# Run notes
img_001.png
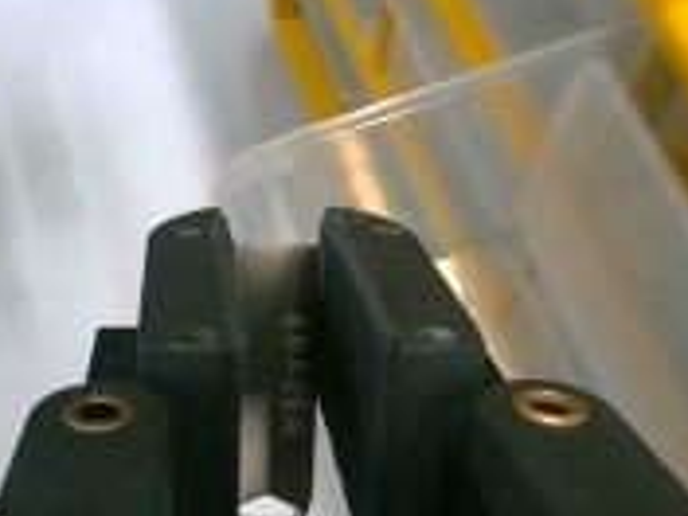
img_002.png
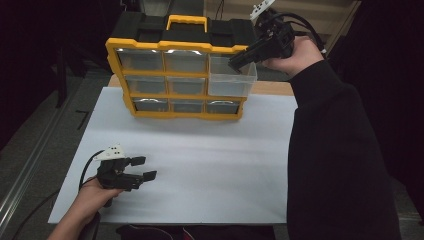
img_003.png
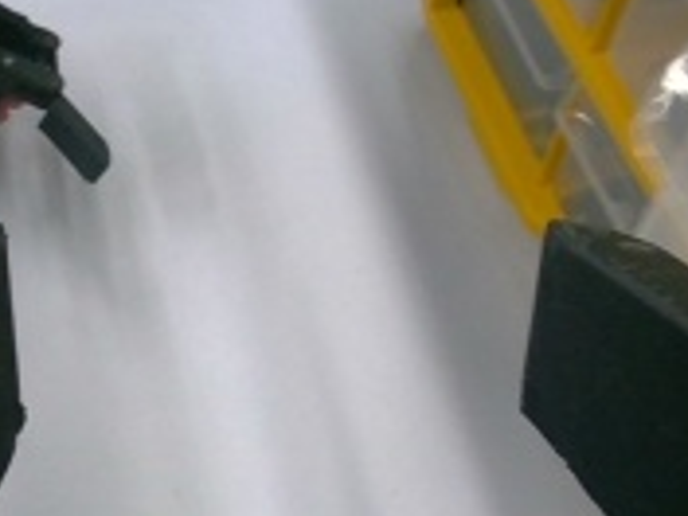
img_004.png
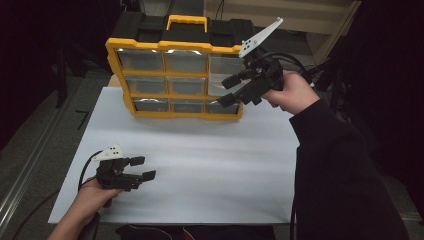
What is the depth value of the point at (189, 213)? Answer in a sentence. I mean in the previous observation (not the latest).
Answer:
Looking through the camera, the point at (189, 213) is about 45.6 cm away.
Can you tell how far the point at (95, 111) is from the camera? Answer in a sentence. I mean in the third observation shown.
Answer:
The camera sees the point at (95, 111) at a depth of 48.9 cm.
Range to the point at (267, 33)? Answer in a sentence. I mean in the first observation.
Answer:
By my estimate, the point at (267, 33) is 54.2 cm from the camera.
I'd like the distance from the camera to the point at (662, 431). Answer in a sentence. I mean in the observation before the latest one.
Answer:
By my estimate, the point at (662, 431) is 8.7 cm from the camera.
